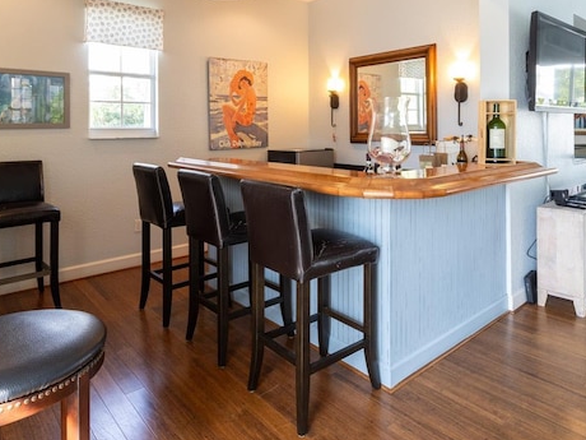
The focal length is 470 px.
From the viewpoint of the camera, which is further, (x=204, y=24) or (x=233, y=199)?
(x=204, y=24)

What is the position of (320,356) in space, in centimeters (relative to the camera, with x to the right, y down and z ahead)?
(15, 73, 252)

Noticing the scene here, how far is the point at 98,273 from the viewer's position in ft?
13.7

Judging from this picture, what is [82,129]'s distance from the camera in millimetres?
3970

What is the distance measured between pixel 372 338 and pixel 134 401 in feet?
3.75

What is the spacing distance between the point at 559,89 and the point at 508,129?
732mm

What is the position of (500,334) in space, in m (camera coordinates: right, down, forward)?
(1.24, 0.69, 2.82)

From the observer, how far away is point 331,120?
18.3 ft

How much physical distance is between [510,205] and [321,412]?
1.91 m

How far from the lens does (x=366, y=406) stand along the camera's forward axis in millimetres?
2100

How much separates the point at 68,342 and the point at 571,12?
437cm

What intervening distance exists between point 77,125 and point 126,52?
825 mm

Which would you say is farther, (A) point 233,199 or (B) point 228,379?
(A) point 233,199

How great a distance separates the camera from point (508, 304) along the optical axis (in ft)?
10.4

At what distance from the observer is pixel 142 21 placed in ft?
13.6

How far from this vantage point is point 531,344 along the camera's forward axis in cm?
268

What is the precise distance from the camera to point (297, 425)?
192 cm

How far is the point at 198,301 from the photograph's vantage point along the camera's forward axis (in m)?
2.75

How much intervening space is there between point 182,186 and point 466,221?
1.61 m

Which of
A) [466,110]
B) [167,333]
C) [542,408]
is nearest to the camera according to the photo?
[542,408]

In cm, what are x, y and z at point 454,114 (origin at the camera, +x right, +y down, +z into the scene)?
(152, -100, 448)

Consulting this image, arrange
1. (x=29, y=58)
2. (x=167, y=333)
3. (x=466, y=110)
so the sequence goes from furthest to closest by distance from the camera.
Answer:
(x=466, y=110) > (x=29, y=58) > (x=167, y=333)

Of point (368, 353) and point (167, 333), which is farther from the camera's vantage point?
point (167, 333)
